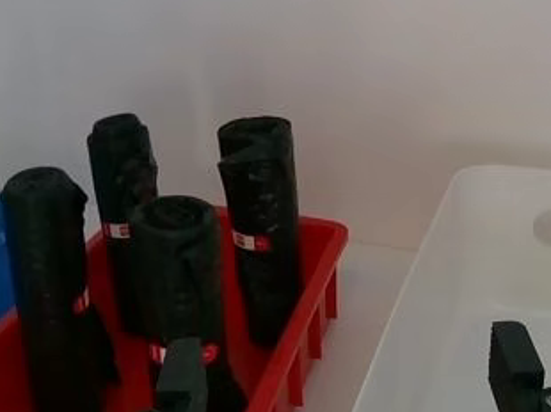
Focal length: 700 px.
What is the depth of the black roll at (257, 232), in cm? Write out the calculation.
Physical span ≈ 4.2 cm
Edges: (233, 234), (297, 229)
Span in the image = √((297 − 233)² + (234 − 229)²) = 64 px
Distance from the camera = focal length × physical span ÷ span in the image = 700 × 4.2 ÷ 64 = 45.9 cm
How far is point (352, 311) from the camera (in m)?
0.537
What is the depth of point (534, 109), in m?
0.545
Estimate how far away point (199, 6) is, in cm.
59.4
